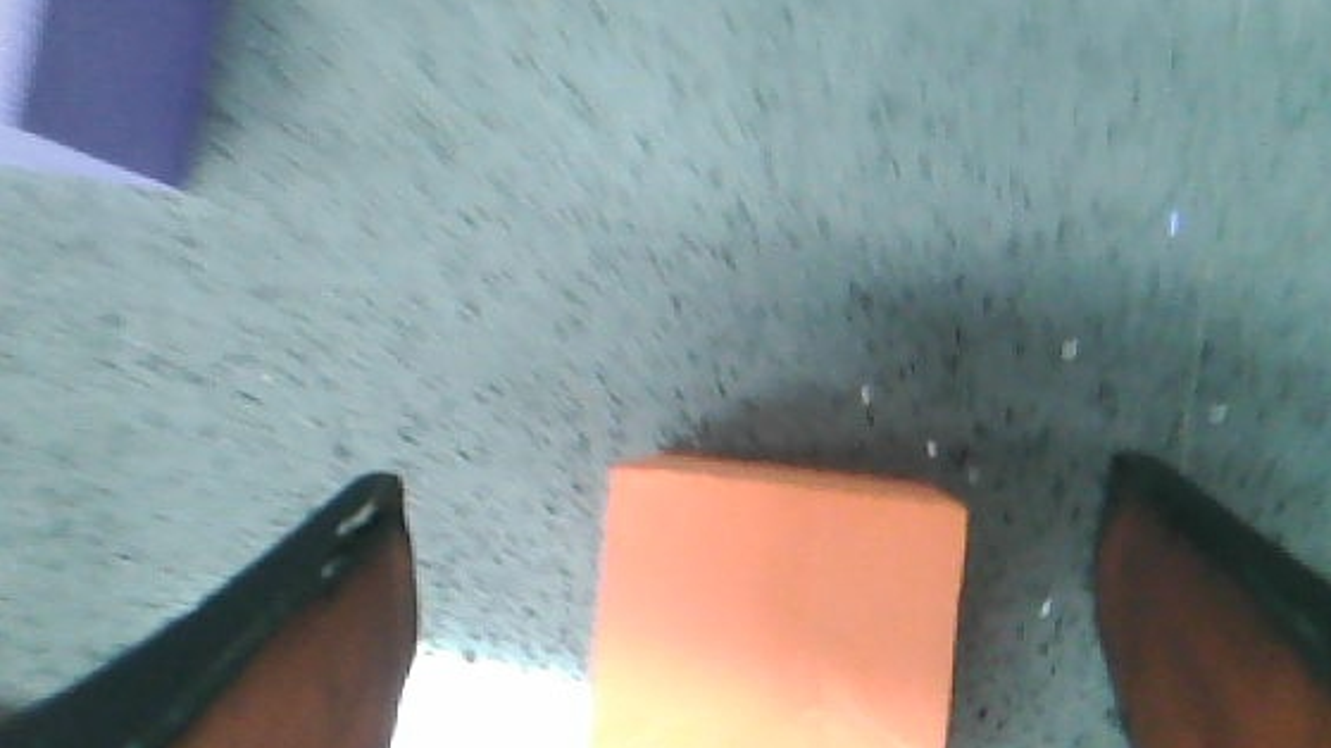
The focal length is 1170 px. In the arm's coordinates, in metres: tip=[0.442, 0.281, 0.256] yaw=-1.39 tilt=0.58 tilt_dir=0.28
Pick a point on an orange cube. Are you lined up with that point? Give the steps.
Orange cube: at (772, 658)
Where the gripper would land: (809, 532)
Offset right in the picture: about -0.006 m
Offset up in the picture: about -0.018 m
Picture right, in the arm's axes = (cos(yaw), sin(yaw)) = (cos(-1.39), sin(-1.39)) = (0.180, -0.984)
Picture up, in the arm's axes = (-sin(yaw), cos(yaw)) = (0.984, 0.180)
Move = offset right * picture right + offset up * picture up = -0.006 * (0.180, -0.984) + (-0.018) * (0.984, 0.180) = (-0.019, 0.003) m
Target = tip + move = (0.442, 0.281) + (-0.019, 0.003) = (0.423, 0.284) m
Length of the move = sqrt((-0.019)^2 + 0.003^2) = 0.019 m
Lined up (within 0.02 m)? 0.019 < 0.02, so yes
